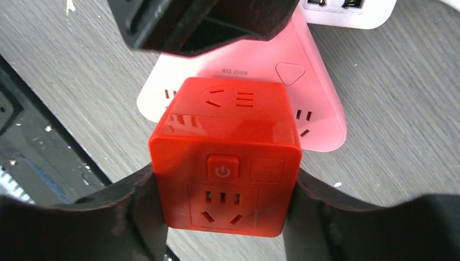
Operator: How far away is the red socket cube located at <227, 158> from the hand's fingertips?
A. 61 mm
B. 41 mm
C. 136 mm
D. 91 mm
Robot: A.
